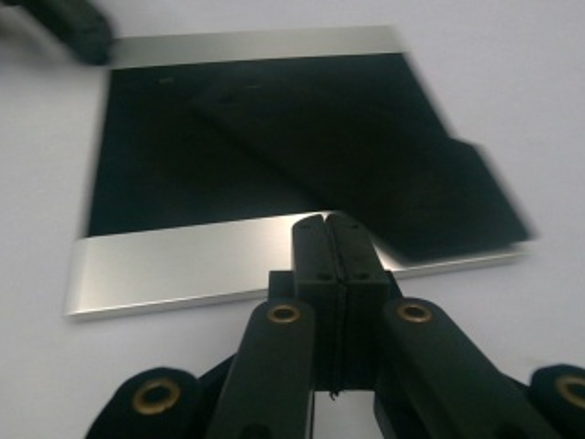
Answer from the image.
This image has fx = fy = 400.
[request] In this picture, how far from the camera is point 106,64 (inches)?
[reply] 8.2 inches
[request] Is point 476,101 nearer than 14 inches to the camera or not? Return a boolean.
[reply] true
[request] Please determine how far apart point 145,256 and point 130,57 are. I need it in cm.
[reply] 12.6 centimetres
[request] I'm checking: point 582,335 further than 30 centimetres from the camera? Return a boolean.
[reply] false
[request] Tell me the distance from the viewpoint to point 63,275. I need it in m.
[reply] 0.138 metres
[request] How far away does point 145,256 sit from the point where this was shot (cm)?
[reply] 14.4 centimetres
